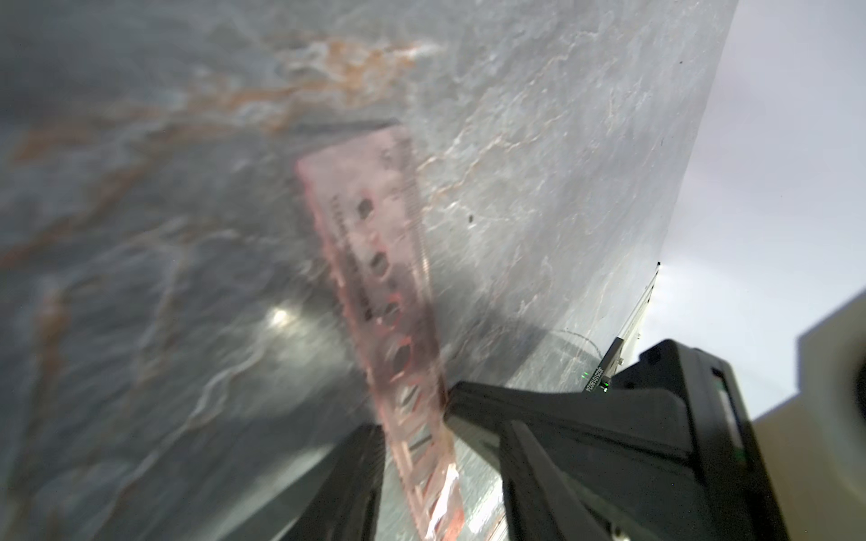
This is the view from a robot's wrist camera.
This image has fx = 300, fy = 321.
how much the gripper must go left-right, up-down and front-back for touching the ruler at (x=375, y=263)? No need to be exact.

To get to the ruler at (x=375, y=263): 15 mm to the left, 54 mm up and 7 mm forward.

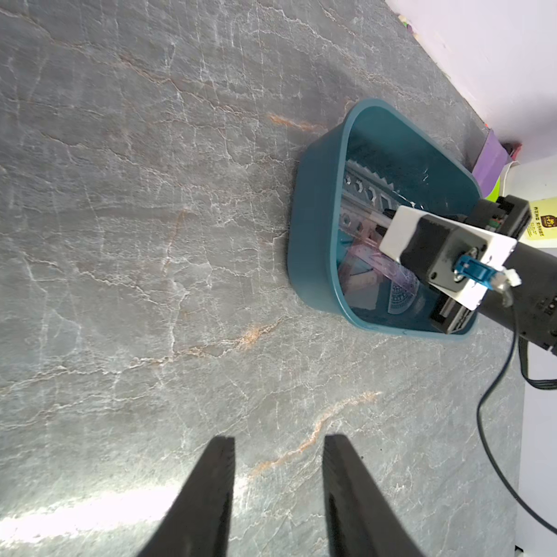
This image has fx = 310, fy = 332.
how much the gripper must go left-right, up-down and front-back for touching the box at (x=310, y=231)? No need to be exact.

To get to the box at (x=310, y=231): 28 mm to the right, 11 mm up and 156 mm forward.

